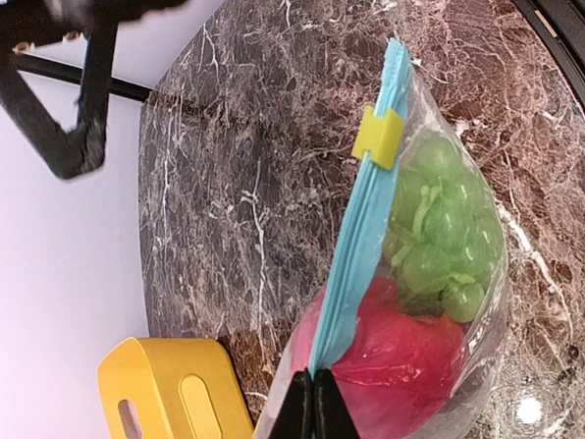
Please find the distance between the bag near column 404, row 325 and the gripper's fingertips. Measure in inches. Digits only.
1.5
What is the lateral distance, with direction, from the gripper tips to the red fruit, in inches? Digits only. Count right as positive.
+1.1
